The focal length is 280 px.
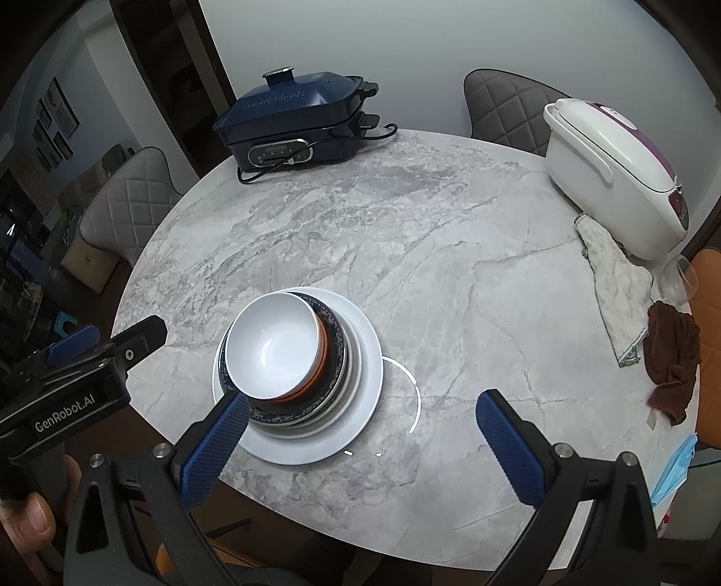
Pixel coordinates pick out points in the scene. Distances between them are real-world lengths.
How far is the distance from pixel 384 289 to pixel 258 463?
0.28 m

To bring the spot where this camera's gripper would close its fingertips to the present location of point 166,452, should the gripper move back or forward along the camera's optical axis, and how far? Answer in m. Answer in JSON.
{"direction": "back", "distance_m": 0.062}

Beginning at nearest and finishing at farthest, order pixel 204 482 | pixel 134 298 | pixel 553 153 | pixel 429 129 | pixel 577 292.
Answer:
pixel 204 482 → pixel 577 292 → pixel 553 153 → pixel 134 298 → pixel 429 129

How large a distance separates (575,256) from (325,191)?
0.47 m

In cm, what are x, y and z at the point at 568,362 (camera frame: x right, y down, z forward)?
(26.9, 6.6, 28.5)

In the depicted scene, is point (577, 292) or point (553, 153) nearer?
point (577, 292)

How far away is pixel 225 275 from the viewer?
0.43 meters

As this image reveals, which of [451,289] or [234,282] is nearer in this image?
[451,289]

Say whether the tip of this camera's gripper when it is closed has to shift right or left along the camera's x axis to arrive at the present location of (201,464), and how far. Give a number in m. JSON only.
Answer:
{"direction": "left", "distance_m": 0.056}

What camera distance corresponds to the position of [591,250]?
1.095 feet

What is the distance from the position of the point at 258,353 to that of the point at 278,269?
0.17 metres

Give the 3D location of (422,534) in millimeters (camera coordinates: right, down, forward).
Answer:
(65, 244, 226)

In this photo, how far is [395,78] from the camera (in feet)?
2.38

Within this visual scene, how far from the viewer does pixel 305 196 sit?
1.622 ft

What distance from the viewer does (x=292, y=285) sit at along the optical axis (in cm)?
39.9

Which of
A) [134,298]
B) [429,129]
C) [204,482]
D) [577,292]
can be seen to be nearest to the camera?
[204,482]

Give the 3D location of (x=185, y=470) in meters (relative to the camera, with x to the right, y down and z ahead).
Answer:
(-0.055, 0.050, 0.063)

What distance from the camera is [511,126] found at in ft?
2.13

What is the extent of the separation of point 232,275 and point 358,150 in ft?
1.28

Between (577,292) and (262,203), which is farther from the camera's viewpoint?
(262,203)

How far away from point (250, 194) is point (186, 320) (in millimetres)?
303

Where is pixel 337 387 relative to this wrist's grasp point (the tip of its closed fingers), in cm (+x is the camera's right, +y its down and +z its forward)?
(-2.7, 4.0, 14.3)

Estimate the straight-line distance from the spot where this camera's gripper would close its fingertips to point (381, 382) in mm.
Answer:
171

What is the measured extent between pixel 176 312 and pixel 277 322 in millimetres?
259

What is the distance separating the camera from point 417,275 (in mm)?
378

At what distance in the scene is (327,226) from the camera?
44.5cm

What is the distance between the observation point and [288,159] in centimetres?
47.7
